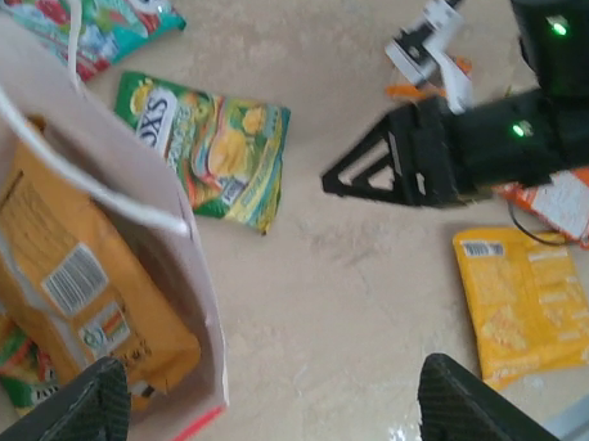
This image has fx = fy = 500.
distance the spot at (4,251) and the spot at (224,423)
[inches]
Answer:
About 8.7 in
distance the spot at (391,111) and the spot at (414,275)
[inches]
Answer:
About 8.4 in
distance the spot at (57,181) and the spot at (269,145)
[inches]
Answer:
About 8.8 in
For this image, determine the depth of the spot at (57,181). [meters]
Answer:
About 0.286 m
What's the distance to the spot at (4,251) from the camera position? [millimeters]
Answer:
About 312 mm
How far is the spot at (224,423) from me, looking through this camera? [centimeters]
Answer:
About 41.6 cm
